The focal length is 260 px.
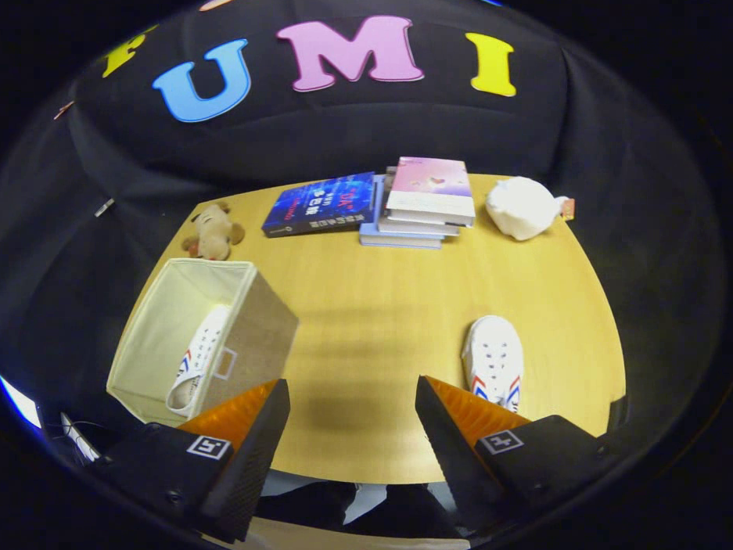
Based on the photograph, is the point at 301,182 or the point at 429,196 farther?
the point at 301,182

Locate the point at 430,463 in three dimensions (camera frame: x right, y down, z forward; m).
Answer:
(0.088, 0.278, 0.237)

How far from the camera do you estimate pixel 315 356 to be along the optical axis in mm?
379

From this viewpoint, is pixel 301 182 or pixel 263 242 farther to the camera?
pixel 301 182

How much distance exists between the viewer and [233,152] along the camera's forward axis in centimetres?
68.4

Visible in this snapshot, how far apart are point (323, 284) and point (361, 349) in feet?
0.545

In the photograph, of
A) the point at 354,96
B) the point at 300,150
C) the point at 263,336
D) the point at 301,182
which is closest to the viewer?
the point at 263,336

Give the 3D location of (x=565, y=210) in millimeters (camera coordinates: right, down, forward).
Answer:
(423, -159, 404)

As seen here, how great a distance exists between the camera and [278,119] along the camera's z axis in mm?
604

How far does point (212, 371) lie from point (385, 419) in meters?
0.231

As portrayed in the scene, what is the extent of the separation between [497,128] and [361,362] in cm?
86.9

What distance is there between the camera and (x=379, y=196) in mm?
549

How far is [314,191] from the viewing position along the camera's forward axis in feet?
2.000

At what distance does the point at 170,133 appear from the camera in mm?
556

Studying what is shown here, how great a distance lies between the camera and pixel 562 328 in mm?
334

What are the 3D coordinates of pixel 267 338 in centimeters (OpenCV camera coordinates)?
(-13.5, 9.9, 32.2)

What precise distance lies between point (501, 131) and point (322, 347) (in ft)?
2.931

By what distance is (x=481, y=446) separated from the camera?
63 millimetres

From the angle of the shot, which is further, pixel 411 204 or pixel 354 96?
pixel 354 96

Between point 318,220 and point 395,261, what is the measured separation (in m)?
0.192

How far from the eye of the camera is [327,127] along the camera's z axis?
647 millimetres

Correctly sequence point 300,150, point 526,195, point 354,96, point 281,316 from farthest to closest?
1. point 300,150
2. point 354,96
3. point 526,195
4. point 281,316

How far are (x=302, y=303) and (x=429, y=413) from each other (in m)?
0.376
